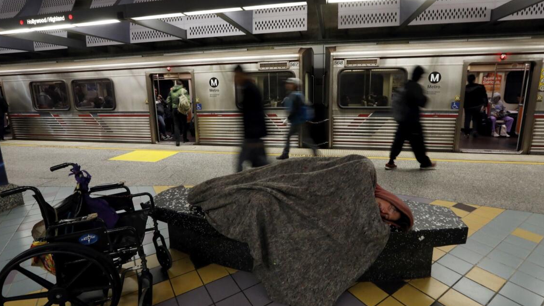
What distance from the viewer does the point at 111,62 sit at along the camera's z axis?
25.1ft

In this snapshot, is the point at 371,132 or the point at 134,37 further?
the point at 134,37

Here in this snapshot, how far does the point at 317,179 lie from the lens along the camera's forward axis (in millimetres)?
2011

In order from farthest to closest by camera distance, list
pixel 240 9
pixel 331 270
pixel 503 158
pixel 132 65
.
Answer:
pixel 132 65
pixel 503 158
pixel 240 9
pixel 331 270

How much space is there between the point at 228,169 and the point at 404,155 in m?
3.71

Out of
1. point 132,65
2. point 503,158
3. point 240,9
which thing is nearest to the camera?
point 240,9

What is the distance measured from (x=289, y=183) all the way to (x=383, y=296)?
40.7 inches

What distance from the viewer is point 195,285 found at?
2200 millimetres

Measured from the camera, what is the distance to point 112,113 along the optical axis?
8.00 metres

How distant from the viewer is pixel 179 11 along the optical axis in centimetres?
446

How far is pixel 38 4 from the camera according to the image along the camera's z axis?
5922 millimetres

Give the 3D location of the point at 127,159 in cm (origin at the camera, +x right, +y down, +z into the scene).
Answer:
(-313, 15, 624)

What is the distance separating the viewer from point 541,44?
5.41 metres

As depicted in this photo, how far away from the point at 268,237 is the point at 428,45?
18.8 feet

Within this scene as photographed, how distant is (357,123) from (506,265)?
14.3ft

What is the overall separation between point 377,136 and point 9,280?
615 cm

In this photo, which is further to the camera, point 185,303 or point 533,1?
point 533,1

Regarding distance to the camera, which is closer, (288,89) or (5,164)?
(288,89)

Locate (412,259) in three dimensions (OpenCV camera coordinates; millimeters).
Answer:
(1057, 799, 2160)

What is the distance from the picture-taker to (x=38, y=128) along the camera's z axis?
8836 millimetres

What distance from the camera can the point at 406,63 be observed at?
232 inches

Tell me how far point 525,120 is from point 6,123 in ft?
54.5

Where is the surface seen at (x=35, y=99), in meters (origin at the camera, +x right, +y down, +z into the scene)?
(-7.01, -1.60, 8.56)
